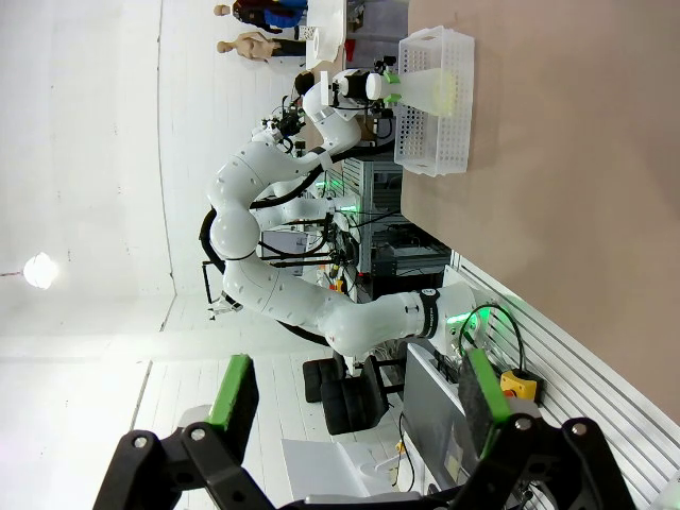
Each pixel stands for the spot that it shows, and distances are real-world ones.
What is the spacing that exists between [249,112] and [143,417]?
3446mm

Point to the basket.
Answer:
[446, 138]

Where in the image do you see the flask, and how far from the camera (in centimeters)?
(434, 87), 68.4 centimeters

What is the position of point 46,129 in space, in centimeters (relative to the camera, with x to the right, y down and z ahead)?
(-342.3, -149.8, 333.2)

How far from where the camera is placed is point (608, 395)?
52.3 cm

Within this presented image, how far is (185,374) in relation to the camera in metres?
3.503

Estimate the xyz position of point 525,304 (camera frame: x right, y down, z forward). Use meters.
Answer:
(0.398, 0.100, 0.769)

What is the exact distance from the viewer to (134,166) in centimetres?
397.9

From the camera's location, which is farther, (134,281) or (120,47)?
(134,281)

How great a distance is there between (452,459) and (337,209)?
1.476m

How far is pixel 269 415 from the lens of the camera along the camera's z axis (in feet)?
10.571

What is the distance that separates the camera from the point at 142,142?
3903 mm

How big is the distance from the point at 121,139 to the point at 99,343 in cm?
232.6

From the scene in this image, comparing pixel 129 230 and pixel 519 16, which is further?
pixel 129 230

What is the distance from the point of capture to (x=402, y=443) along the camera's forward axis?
129.6 cm

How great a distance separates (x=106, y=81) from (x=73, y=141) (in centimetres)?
79.6

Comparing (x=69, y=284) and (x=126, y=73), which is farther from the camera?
(x=69, y=284)

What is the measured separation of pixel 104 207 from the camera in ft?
13.181

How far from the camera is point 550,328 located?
27.07 inches
